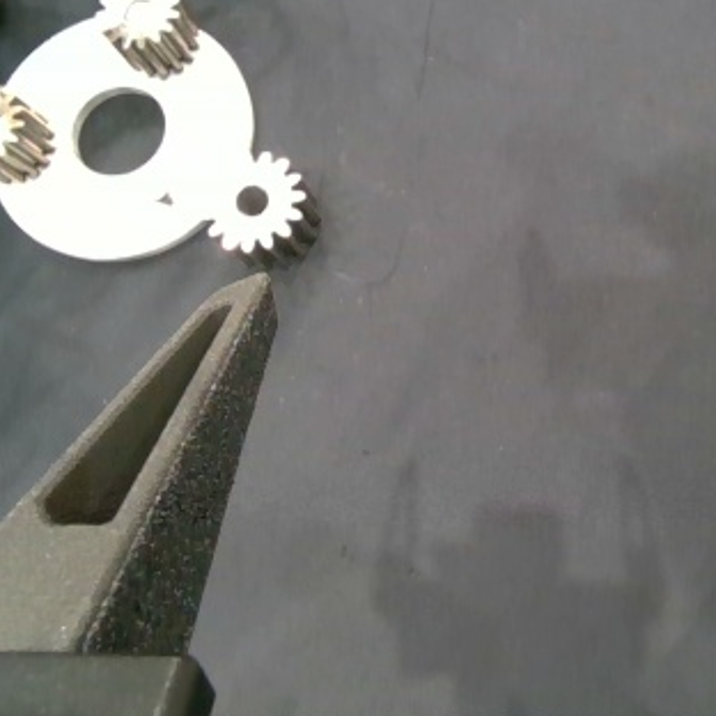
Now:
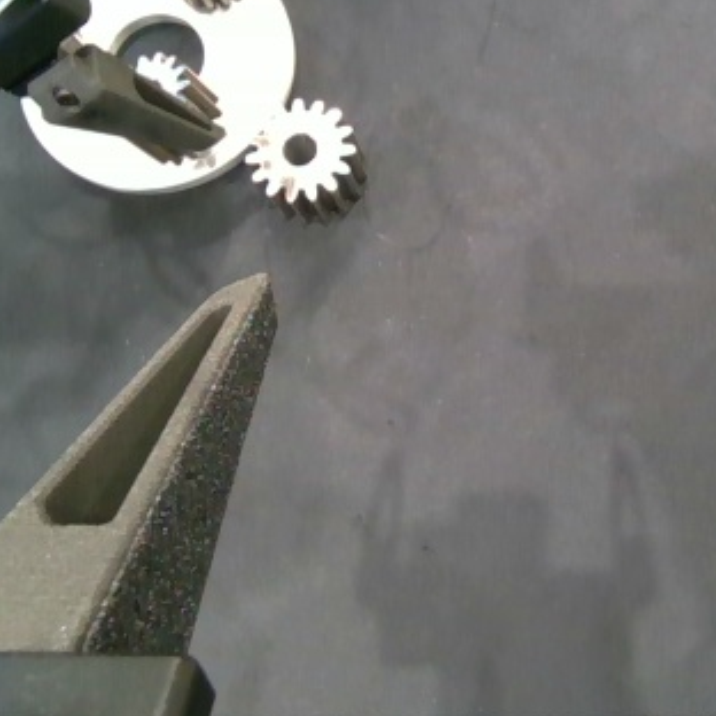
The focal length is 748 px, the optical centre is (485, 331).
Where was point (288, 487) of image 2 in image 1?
[273, 526]
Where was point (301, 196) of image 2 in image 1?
[258, 245]
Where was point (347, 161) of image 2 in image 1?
[299, 207]
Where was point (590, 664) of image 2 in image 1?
[581, 666]
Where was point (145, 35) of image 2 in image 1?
[104, 109]
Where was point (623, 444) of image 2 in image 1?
[591, 450]
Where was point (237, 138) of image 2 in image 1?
[193, 195]
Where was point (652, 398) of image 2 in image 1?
[615, 403]
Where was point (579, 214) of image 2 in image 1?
[528, 234]
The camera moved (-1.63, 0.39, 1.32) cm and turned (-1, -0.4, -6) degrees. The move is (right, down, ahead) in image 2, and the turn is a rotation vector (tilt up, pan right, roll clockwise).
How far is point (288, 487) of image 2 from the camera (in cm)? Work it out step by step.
In image 1: (273, 526)
Lens distortion: small
With the camera's turn undone = (273, 526) rotated by (1, 0.4, 6) degrees = (261, 489)
Shift in x = 261 - 288 = -27 px
Pixels from centre = 261 - 485 = -224 px
Depth = (focal length · move right - pixels from centre · move ahead) / shift = (748 · (-1.63) - (-224) · 1.32) / (-27) = (-1219.24 - (-295.68)) / (-27) = -923.56 / (-27) = 34.2 cm
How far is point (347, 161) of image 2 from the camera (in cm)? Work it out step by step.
In image 1: (299, 207)
Lens distortion: small
With the camera's turn undone = (299, 207) rotated by (1, 0.4, 6) degrees = (319, 175)
Shift in x = 319 - 347 = -28 px
Pixels from centre = 319 - 485 = -166 px
Depth = (focal length · move right - pixels from centre · move ahead) / shift = (748 · (-1.63) - (-166) · 1.32) / (-28) = (-1219.24 - (-219.12)) / (-28) = -1000.12 / (-28) = 35.7 cm
